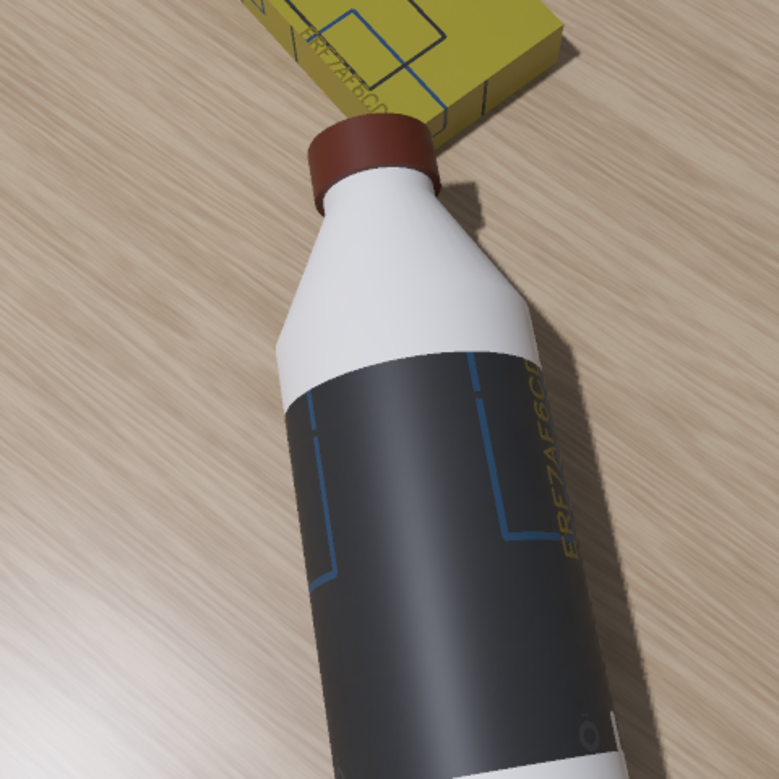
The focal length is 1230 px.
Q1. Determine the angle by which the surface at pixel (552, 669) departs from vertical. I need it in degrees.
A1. 57 degrees

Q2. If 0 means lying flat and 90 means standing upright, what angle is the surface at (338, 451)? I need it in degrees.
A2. 39 degrees

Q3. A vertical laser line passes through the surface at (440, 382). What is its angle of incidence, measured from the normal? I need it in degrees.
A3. 7 degrees

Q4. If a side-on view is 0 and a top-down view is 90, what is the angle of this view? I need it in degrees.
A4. 71 degrees

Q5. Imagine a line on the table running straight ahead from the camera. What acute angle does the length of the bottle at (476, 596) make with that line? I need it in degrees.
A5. 6 degrees

